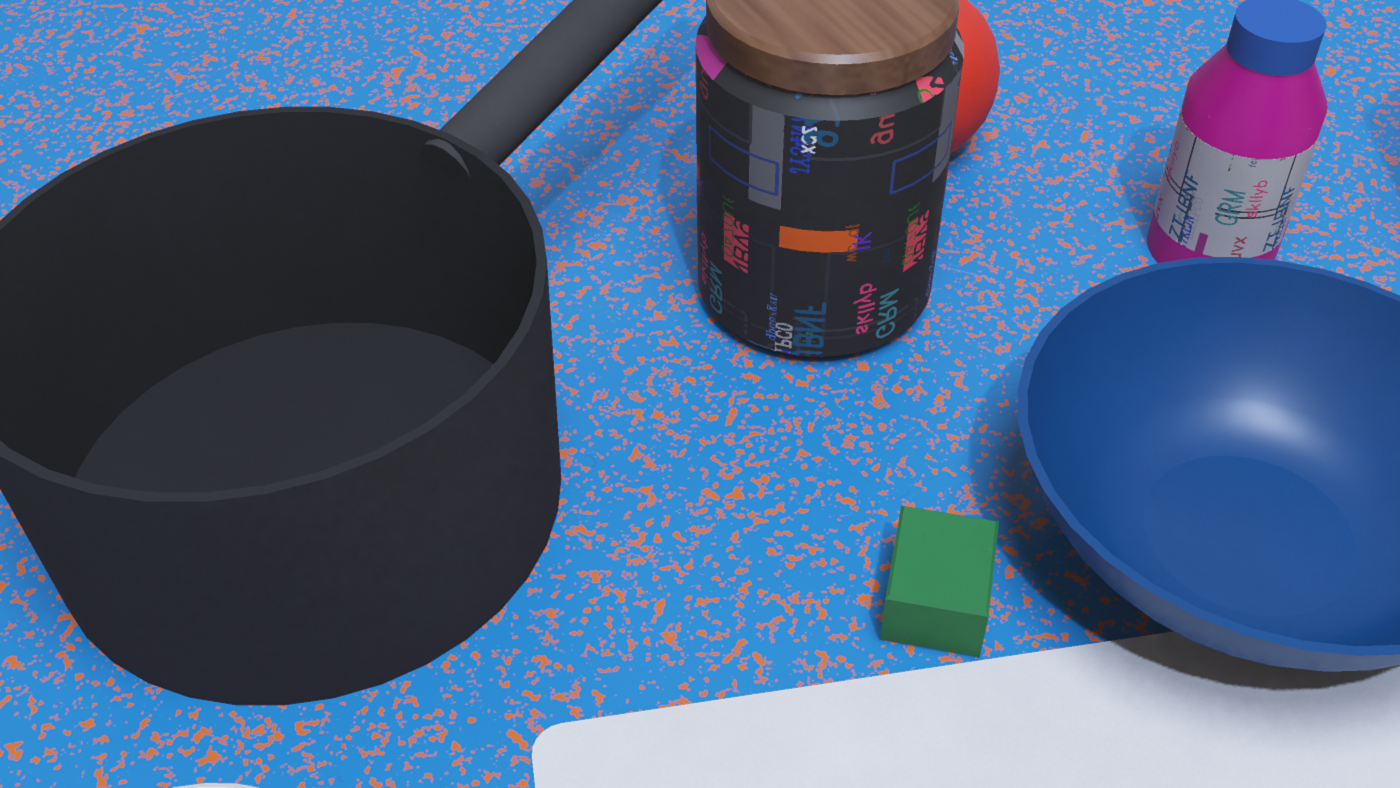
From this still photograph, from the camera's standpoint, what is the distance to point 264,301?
1.761ft

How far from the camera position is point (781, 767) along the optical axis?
16.64 inches

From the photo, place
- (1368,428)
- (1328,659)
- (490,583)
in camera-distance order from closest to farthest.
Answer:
(1328,659) → (490,583) → (1368,428)

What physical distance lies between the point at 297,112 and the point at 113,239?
0.239 ft

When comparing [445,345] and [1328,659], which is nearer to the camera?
[1328,659]

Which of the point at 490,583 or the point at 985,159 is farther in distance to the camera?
the point at 985,159

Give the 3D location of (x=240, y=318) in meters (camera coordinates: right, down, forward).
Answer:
(-0.165, -0.027, 0.537)

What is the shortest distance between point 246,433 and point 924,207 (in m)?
0.243

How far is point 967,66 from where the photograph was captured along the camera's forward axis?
0.577m

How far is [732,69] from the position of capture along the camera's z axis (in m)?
0.474

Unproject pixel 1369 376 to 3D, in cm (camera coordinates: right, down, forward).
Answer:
(22.0, -0.6, 49.3)

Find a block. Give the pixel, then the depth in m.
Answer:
(940, 581), 0.442 m

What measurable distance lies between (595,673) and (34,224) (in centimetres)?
22.0

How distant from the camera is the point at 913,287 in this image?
1.737 ft

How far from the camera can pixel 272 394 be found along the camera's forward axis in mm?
525

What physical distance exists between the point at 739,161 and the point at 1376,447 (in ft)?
0.748

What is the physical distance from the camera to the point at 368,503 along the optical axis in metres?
0.389

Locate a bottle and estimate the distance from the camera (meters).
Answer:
(1243,138), 0.520 meters

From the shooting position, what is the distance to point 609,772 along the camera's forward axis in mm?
422
